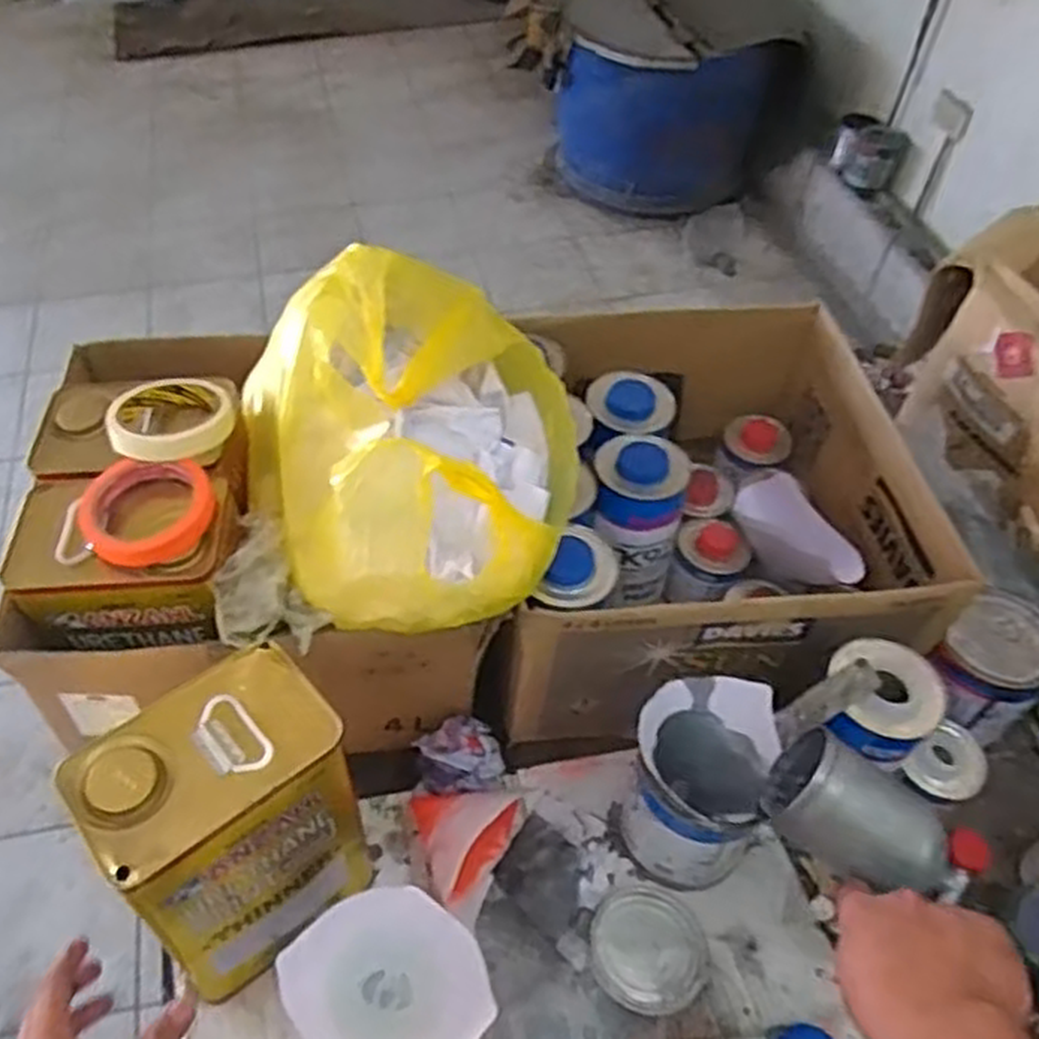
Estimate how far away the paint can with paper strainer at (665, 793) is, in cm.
74.0
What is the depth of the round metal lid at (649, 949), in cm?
73.1
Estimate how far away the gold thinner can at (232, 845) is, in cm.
65.7
